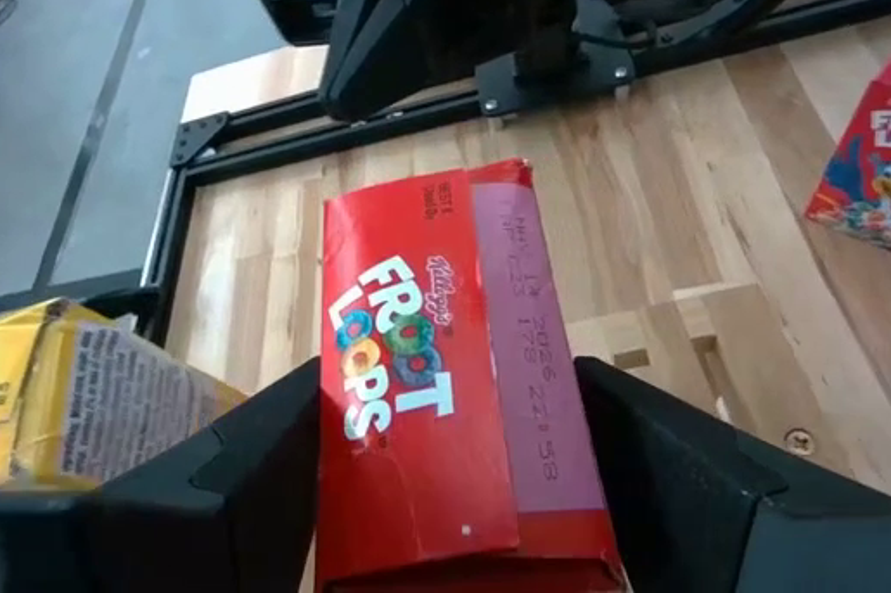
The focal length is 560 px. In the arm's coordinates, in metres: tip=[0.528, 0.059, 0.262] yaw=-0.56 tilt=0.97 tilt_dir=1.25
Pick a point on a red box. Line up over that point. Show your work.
Red box: at (450, 386)
Where the gripper would land: (462, 383)
Gap right in the picture ≈ 0.004 m
Gap up in the picture ≈ -0.010 m
Picture right, in the arm's axes = (cos(yaw), sin(yaw)) = (cos(-0.56), sin(-0.56)) = (0.847, -0.531)
Picture up, in the arm's axes = (-sin(yaw), cos(yaw)) = (0.531, 0.847)
Move = gap right × picture right + gap up × picture up = 0.004 × (0.847, -0.531) + (-0.010) × (0.531, 0.847) = (-0.002, -0.011) m
Target = tip + move = (0.528, 0.059) + (-0.002, -0.011) = (0.526, 0.048) m
Distance to move = √((-0.002)² + (-0.011)²) = 0.011 m
Lined up before moving (within 0.02 m)? 0.011 < 0.02, so yes
